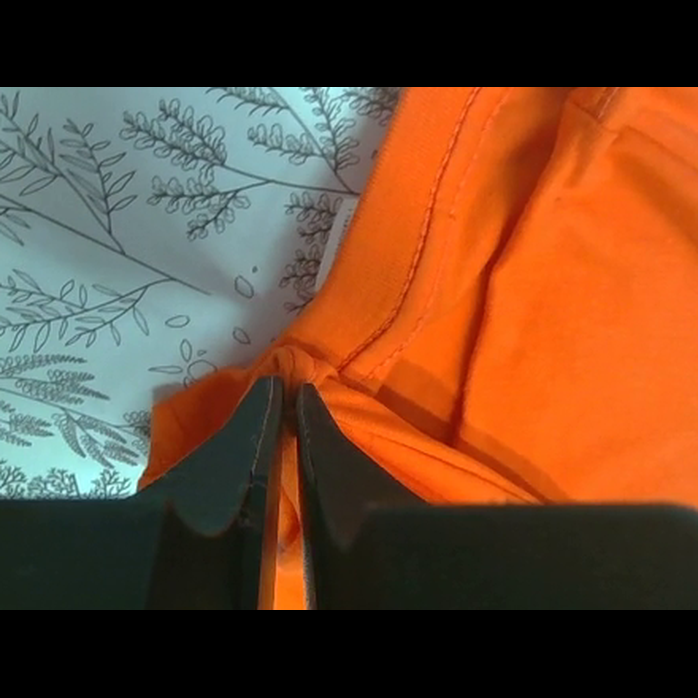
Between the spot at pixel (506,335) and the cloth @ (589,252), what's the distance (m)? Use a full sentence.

The spot at pixel (506,335) and the cloth @ (589,252) sit about 0.031 m from each other.

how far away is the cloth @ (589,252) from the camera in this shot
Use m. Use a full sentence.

The range from the camera to the cloth @ (589,252) is 0.175 m.

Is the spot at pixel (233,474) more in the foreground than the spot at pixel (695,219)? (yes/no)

yes

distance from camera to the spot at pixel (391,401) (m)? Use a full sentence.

The distance from the camera to the spot at pixel (391,401) is 0.184 m.

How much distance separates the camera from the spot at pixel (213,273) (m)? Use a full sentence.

In camera coordinates, the spot at pixel (213,273) has a depth of 0.161 m.

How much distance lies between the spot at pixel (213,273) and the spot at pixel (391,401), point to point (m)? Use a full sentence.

The direct distance between the spot at pixel (213,273) and the spot at pixel (391,401) works out to 0.064 m.

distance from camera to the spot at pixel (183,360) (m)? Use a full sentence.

Relative to the camera, the spot at pixel (183,360) sits at a depth of 0.173 m.

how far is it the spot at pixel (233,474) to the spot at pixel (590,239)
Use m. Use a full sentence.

A string stretched from the spot at pixel (233,474) to the spot at pixel (590,239) would measure 0.127 m.

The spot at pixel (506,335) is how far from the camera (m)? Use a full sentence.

The range from the camera to the spot at pixel (506,335) is 0.183 m.

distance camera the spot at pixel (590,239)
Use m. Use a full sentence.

The photo places the spot at pixel (590,239) at a depth of 0.173 m.

